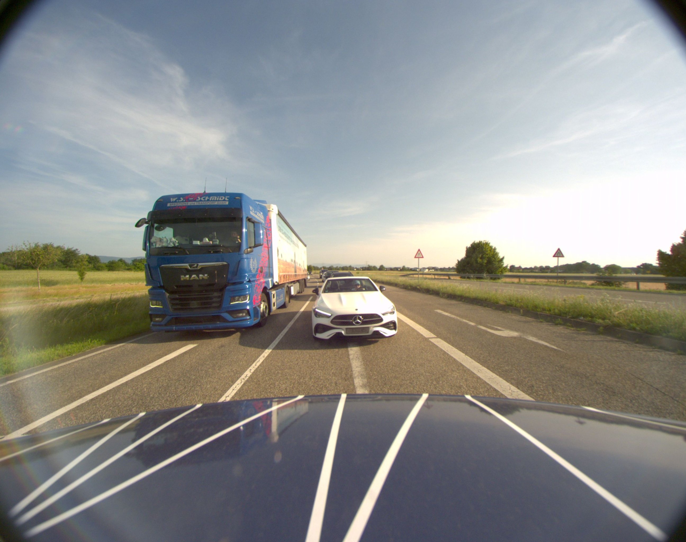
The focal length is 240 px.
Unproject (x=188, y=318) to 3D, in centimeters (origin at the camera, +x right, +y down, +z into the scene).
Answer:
(-355, 103, 550)

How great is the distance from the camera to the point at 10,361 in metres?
5.41

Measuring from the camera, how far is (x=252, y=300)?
240 inches

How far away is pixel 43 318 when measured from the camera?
25.9 ft

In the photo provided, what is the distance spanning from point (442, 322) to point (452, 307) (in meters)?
3.04

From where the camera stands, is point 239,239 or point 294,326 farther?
point 294,326

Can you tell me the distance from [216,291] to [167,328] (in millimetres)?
1413

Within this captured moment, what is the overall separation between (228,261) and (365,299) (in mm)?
3373

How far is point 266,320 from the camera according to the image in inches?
299

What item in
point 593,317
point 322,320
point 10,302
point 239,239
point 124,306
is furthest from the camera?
point 10,302

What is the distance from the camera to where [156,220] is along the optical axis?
5705mm

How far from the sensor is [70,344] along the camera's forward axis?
6703mm

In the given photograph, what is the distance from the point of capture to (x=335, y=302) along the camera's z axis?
20.0 ft

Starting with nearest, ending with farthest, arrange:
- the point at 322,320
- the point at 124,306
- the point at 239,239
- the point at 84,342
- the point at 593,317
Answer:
1. the point at 322,320
2. the point at 239,239
3. the point at 593,317
4. the point at 84,342
5. the point at 124,306

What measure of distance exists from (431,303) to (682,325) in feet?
23.9

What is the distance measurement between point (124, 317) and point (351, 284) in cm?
1114

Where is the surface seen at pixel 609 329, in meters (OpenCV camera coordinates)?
(5.53, 1.17, 5.03)

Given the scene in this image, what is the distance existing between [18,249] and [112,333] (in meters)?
21.9

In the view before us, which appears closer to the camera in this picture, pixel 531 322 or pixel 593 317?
pixel 593 317

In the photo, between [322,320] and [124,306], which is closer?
[322,320]

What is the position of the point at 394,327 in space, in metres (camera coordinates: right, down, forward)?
(1.03, 1.10, 4.94)

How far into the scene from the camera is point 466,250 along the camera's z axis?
3464 centimetres

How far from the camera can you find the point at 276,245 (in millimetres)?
8836
